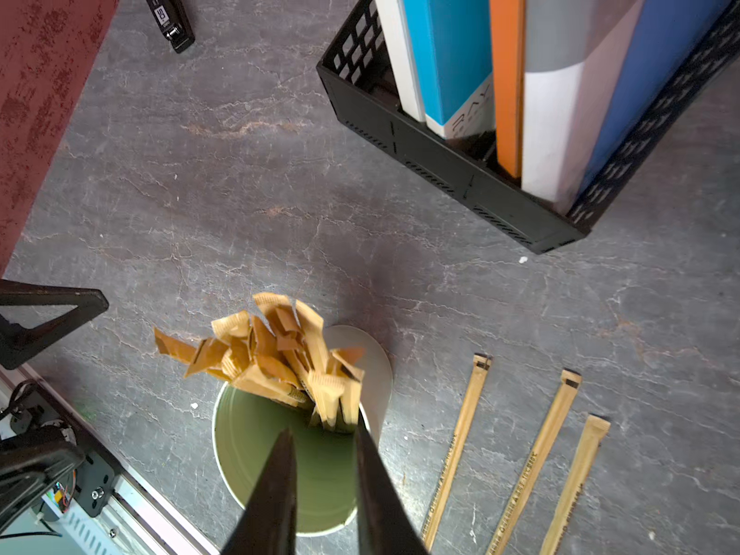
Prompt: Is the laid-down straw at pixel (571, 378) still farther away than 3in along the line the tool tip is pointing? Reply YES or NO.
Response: YES

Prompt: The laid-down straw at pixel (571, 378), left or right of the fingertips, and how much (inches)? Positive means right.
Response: +8.6

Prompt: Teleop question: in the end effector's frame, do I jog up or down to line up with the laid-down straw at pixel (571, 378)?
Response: down

